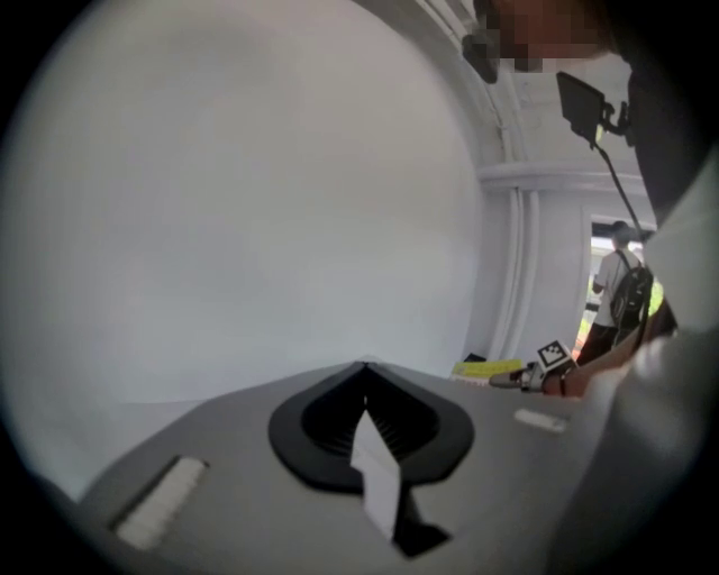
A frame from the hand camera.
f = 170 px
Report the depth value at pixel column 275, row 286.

36.6 cm

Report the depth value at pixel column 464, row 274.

113.9 cm

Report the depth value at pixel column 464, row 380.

37.9 cm

